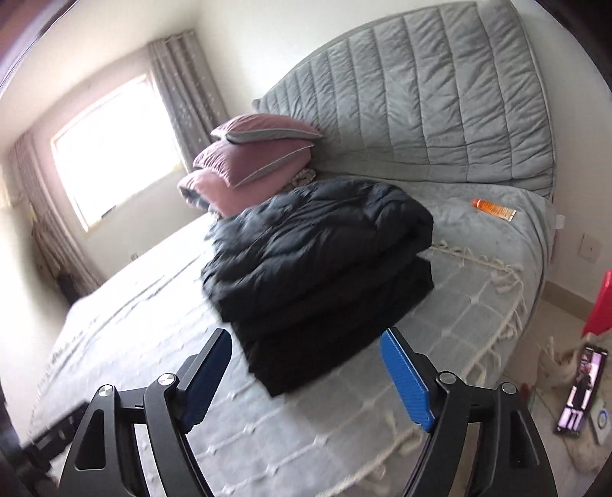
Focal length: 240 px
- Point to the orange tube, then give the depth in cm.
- (493,208), 40.8 cm
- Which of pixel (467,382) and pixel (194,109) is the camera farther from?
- pixel (194,109)
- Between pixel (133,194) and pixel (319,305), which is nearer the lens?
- pixel (319,305)
